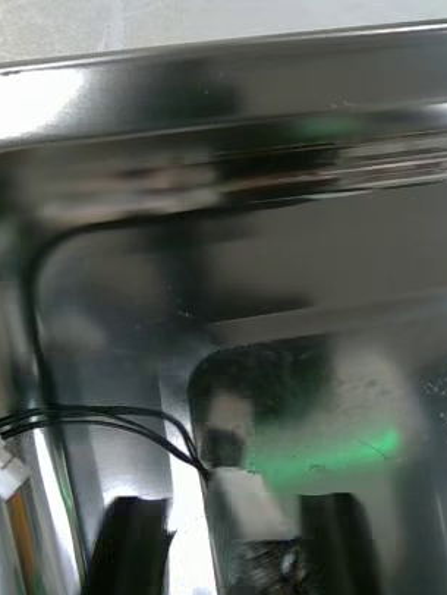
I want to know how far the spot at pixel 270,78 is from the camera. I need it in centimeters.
around 8.1cm
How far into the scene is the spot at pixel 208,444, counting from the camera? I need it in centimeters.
around 13.2cm
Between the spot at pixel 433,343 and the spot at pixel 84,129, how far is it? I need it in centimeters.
around 8.9cm
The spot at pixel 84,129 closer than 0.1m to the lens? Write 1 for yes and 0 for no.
1
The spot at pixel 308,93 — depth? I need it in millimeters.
around 83mm
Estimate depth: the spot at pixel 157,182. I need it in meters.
around 0.110m
